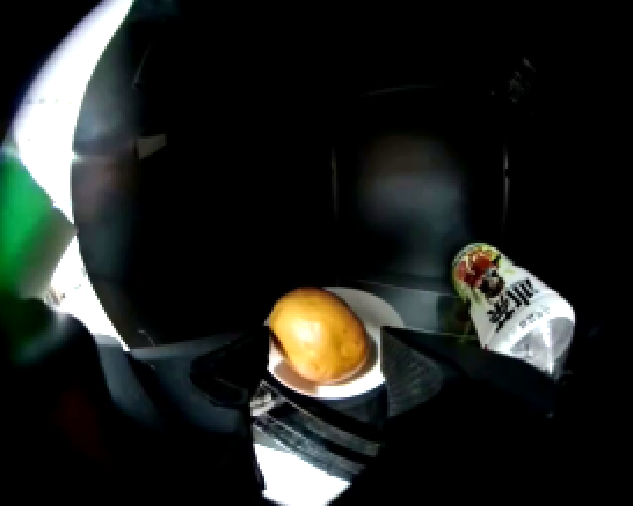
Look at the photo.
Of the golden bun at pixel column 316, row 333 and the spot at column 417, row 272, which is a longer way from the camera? The spot at column 417, row 272.
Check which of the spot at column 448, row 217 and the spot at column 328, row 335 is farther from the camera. The spot at column 448, row 217.
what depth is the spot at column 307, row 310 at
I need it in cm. Approximately 9.4 cm.
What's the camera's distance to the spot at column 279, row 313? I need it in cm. Approximately 10.0 cm.
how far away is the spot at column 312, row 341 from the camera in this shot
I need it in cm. Approximately 8.5 cm.
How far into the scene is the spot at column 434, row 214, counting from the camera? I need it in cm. Approximately 20.5 cm.
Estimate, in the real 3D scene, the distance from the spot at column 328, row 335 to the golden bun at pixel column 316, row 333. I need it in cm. Approximately 0.8 cm.
